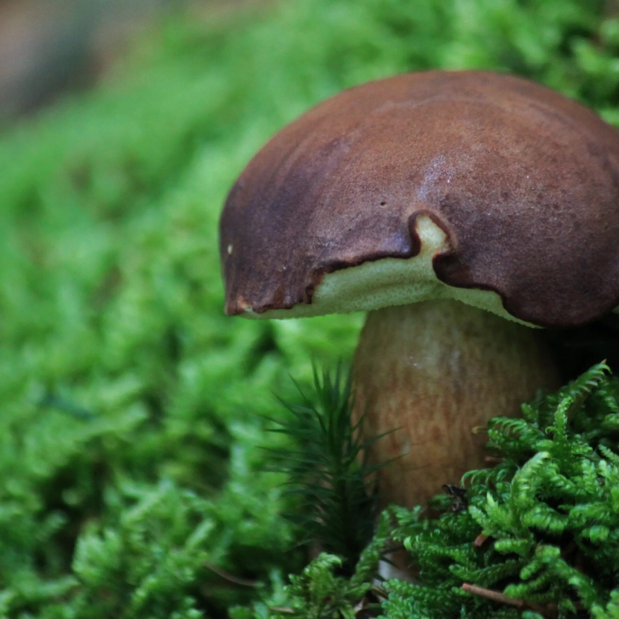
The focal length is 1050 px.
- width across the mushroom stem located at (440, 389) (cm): 3.6
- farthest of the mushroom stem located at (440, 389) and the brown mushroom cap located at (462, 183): mushroom stem
